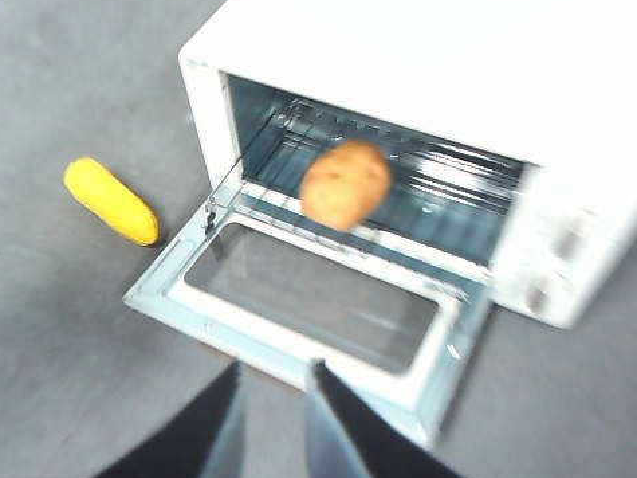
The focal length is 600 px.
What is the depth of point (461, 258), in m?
0.521
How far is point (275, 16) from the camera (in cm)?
49.8
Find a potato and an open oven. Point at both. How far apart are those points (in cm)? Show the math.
Potato: pixel (345, 184), depth ≈ 48.2 cm
Open oven: pixel (447, 58), depth ≈ 45.4 cm
Difference across the image ≈ 11.6 cm
Depth difference = 48.2 − 45.4 = 2.8 cm
Straight-line distance = √(difference across the image² + depth difference²) = √(11.6² + 2.8²) = 11.9 cm
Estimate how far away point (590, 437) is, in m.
0.488
